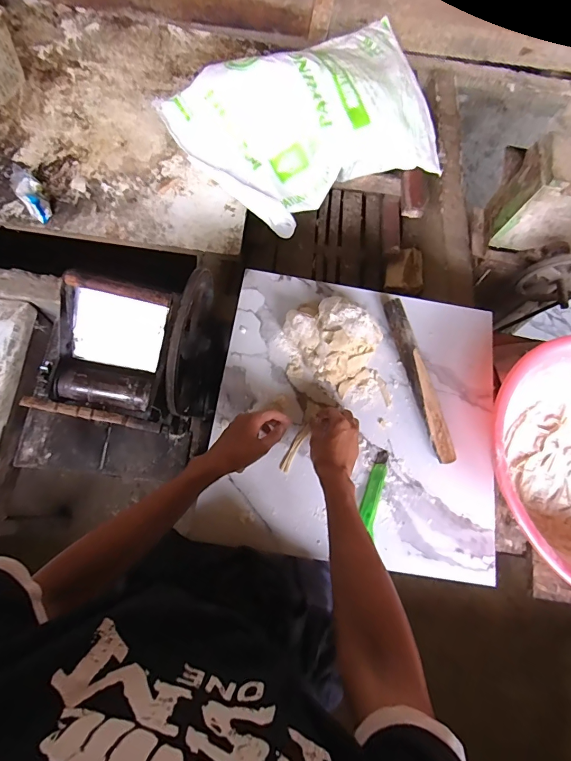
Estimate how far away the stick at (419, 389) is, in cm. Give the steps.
Edge pixels: (387, 294), (450, 464)
Real size ≈ 32.4 cm
Size in pixels = √((450 − 387)² + (464 − 294)²) = 181 px
Focal length ≈ 390 px
Depth = focal length × real size / size in pixels = 390 × 32.4 / 181 = 69.8 cm
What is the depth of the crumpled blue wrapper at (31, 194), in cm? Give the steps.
Edge pixels: (12, 165), (51, 217)
Real size ≈ 15.6 cm
Size in pixels = √((51 − 12)² + (217 − 165)²) = 65 px
Depth = focal length × real size / size in pixels = 390 × 15.6 / 65 = 93.6 cm
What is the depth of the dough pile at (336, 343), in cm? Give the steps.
Edge pixels: (341, 295), (341, 406)
Real size ≈ 19.4 cm
Size in pixels = 406 − 295 = 111 px
Depth = focal length × real size / size in pixels = 390 × 19.4 / 111 = 68.2 cm
